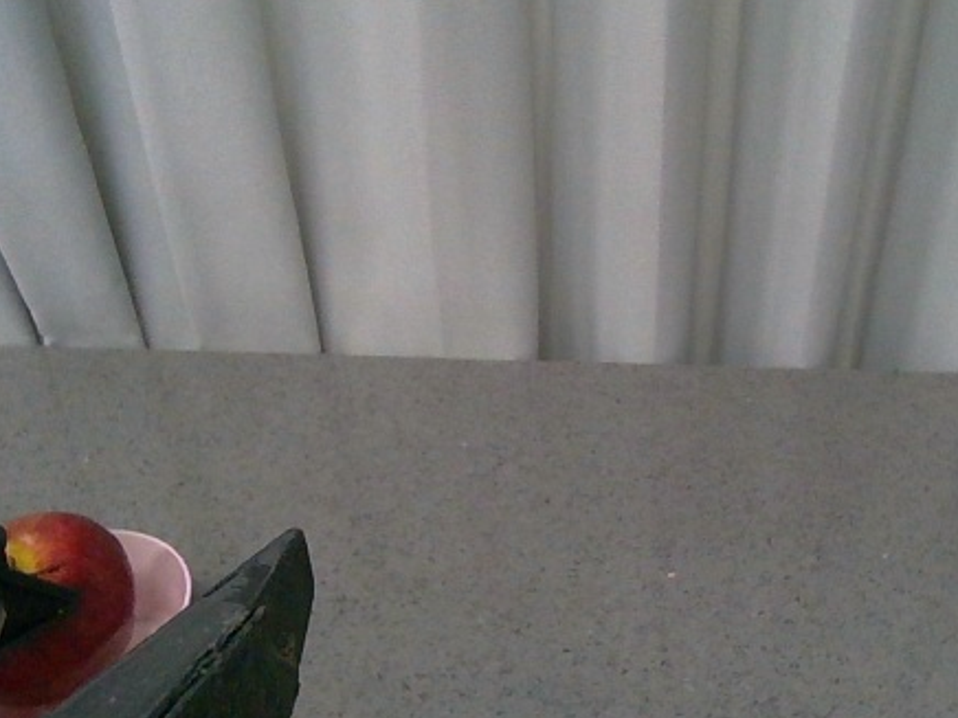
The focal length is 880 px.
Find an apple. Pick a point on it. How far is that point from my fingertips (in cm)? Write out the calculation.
Where the fingertips would meet: pixel (650, 552), depth ≈ 10.0 cm
Apple: pixel (60, 547), depth ≈ 38.0 cm
Forward = object depth - fingertip depth = 38.0 - 10.0 = 28.0 cm
Right of the fingertips ≈ -23.6 cm
Down from the fingertips ≈ 6.2 cm
Distance = √(forward² + right² + down²) = √(28.0² + (-23.6)² + 6.2²) = 37.1 cm
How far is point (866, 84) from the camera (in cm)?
59.0
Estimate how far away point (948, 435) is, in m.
0.613
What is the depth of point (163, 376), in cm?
67.3
